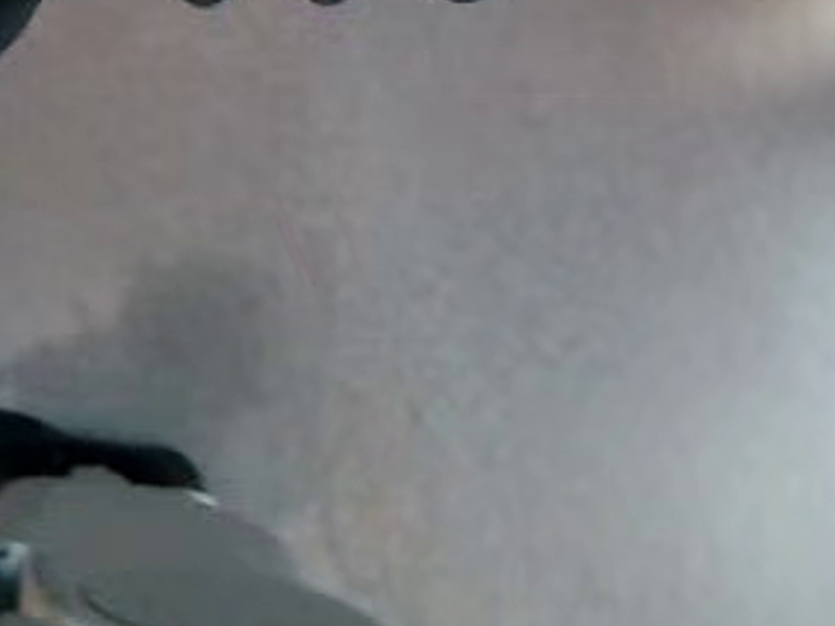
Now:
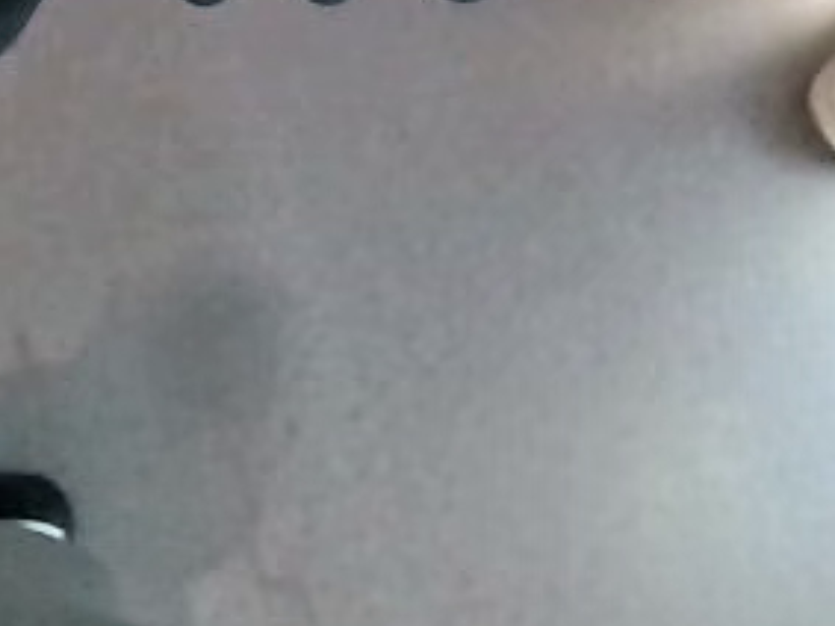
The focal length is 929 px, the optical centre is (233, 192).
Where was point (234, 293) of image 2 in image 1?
[355, 278]
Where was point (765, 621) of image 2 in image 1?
out of view
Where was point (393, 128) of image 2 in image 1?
[516, 116]
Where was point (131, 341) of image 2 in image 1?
[253, 322]
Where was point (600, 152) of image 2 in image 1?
[728, 144]
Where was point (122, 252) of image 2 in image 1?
[245, 234]
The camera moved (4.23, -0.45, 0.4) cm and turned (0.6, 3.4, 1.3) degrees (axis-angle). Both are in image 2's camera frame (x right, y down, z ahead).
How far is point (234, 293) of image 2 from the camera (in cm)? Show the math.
In image 1: (355, 278)
Lens distortion: small
Without the rotation = (355, 278) rotated by (-0.6, -3.4, -1.3) degrees = (301, 285)
Disparity in x = 301 - 234 = 67 px
Pixels from centre = 301 - 233 = 68 px
Depth = (focal length * move right - pixels from centre * move ahead) / disparity = (929 * 4.23 - 68 * 0.4) / 67 = (3929.67 - 27.2) / 67 = 3902.47 / 67 = 58.2 cm
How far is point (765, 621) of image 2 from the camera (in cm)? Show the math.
In image 1: out of view, so can't triangulate
Estimated depth ~ 62.3 cm
